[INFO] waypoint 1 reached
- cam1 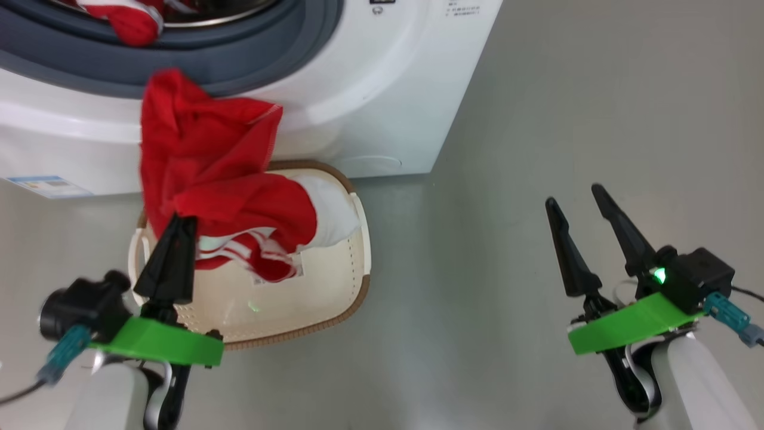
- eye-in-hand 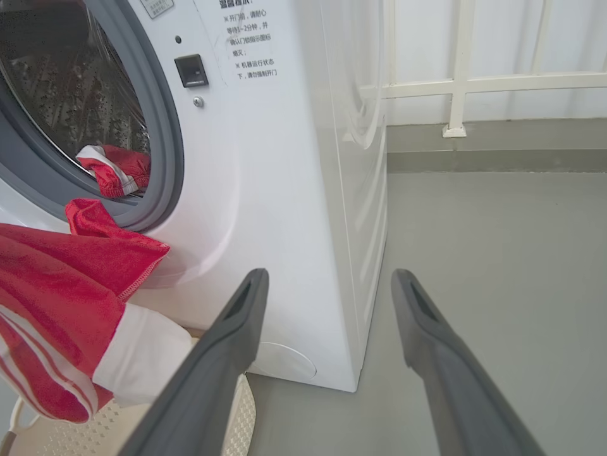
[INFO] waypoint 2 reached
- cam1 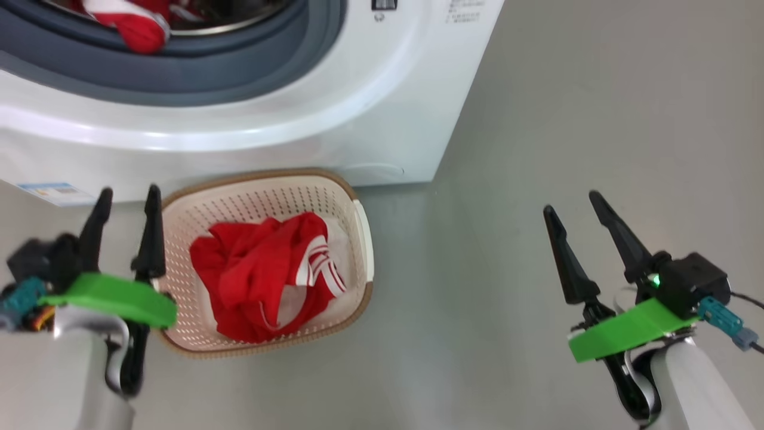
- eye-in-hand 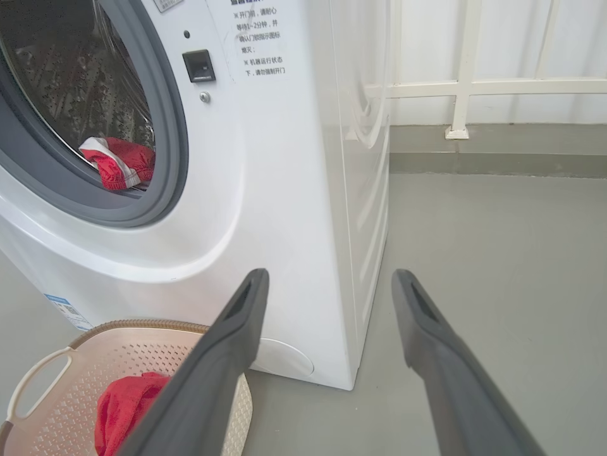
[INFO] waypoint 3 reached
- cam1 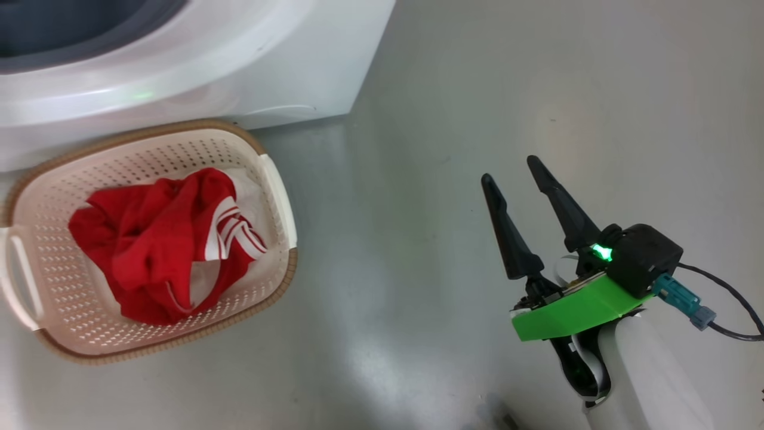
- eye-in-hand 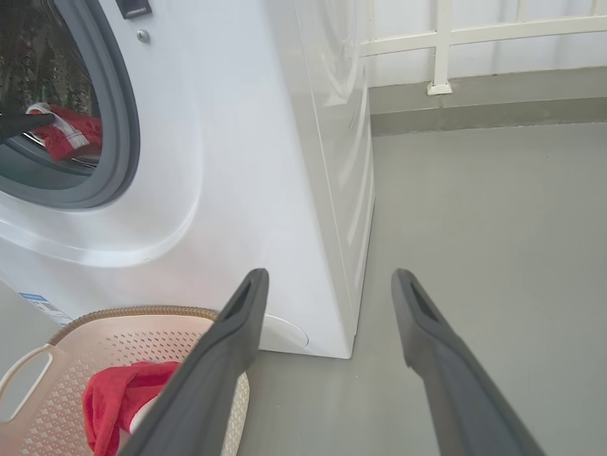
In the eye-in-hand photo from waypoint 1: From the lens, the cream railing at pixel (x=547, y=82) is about 87.5 cm away.
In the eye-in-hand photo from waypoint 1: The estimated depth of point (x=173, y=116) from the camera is 27.8 cm.
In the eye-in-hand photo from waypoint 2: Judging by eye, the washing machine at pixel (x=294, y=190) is 26.2 cm from the camera.
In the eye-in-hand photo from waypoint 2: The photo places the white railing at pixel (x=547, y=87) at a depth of 88.0 cm.
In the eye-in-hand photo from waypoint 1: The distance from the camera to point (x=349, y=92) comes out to 31.5 cm.
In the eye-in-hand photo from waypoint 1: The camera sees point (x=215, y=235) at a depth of 34.2 cm.
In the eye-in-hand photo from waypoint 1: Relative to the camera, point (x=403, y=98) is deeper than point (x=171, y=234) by 74.5 cm.
